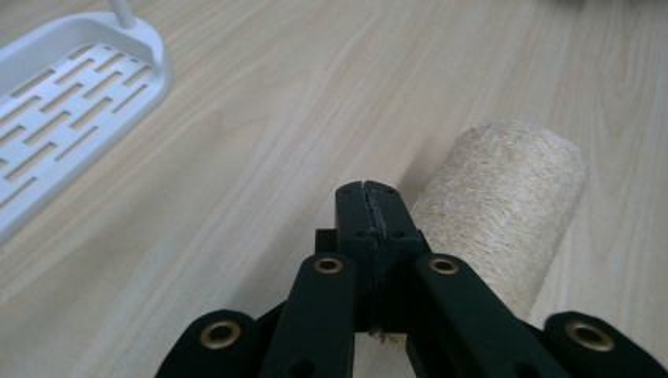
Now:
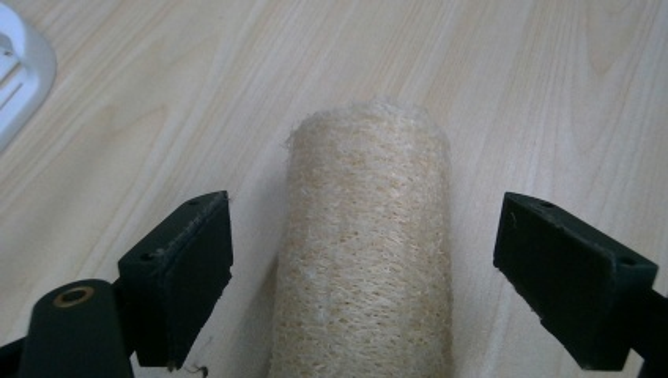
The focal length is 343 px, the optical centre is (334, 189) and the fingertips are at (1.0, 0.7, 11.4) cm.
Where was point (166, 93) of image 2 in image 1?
[267, 108]
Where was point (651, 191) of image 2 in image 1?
out of view
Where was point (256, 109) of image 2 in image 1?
[344, 129]
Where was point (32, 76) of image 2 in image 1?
[158, 80]
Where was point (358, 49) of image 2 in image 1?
[426, 94]
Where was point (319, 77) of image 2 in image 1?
[395, 111]
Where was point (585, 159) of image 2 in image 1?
[614, 200]
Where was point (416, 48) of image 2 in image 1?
[472, 99]
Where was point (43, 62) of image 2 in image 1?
[168, 70]
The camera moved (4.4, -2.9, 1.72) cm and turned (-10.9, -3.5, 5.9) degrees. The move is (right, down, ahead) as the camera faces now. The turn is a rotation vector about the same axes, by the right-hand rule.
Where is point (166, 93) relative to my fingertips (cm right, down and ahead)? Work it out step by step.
Same point in image 1: (267, 108)
Lens distortion: small
Corrected for the turn = (267, 108) rotated by (10.9, 3.5, -5.9) degrees = (273, 43)
Disparity in x = 273 - 166 = 107 px
Pixels from centre = 273 - 334 = -61 px
Depth = (focal length * move right - pixels from centre * move ahead) / disparity = (343 * 4.4 - (-61) * 1.72) / 107 = (1509.2 - (-104.92)) / 107 = 1614.12 / 107 = 15.1 cm
Right of the camera = (x - centre x) * depth / focal length = (166 - 334) * 15.1 / 343 = -7.4 cm
Down from the camera = (y - centre y) * depth / focal length = (93 - 189) * 15.1 / 343 = -4.2 cm
Offset = (right, down, depth) - fingertips = (-7.4, -4.2, 15.1) - (1.0, 0.7, 11.4) = (-8.4, -4.9, 3.7) cm
Would closing now pinch that exact spot? no
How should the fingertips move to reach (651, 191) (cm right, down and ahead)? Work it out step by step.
Same point in image 1: out of view, so can't triangulate
Depth ≈ 13.5 cm
Right of the camera = (x - centre x) * depth / focal length = (651 - 334) * 13.5 / 343 = 12.5 cm
Down from the camera = (y - centre y) * depth / focal length = (191 - 189) * 13.5 / 343 = 0.1 cm
Offset = (right, down, depth) - fingertips = (12.5, 0.1, 13.5) - (1.0, 0.7, 11.4) = (11.5, -0.6, 2.1) cm
Would closing now pinch that exact spot? no
